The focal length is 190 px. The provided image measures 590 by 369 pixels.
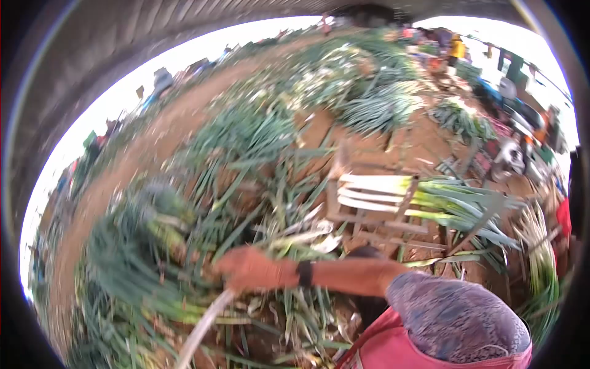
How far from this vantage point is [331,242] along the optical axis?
2.585 ft

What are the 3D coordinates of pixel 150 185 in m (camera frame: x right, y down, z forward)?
(-1.239, -0.055, 1.247)

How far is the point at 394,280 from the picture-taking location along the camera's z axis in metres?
0.243

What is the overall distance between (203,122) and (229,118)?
0.485 meters

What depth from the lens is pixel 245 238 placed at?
2.845ft

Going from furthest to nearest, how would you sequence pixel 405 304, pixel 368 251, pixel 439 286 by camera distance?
pixel 368 251, pixel 405 304, pixel 439 286

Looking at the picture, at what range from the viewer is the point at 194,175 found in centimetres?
131.1

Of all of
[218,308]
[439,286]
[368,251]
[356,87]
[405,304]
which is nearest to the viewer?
[439,286]

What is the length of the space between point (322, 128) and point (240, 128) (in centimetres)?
71.2

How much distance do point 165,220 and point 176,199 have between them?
0.770 feet

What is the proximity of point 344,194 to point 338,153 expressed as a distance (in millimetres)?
176

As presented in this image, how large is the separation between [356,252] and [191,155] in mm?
1548

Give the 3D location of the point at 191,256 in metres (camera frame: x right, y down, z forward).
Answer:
(-0.513, 0.314, 0.782)

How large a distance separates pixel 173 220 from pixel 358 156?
1187 mm

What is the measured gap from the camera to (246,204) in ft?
3.495

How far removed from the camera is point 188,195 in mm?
1148

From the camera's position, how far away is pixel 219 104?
81.75 inches

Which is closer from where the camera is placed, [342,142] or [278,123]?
[342,142]

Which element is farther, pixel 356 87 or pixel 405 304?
pixel 356 87

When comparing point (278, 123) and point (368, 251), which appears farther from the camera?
point (278, 123)

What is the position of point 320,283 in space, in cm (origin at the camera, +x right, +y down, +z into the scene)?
(4.4, 16.5, 31.4)

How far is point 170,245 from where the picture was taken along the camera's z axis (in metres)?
0.807

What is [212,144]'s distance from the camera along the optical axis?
1489 mm
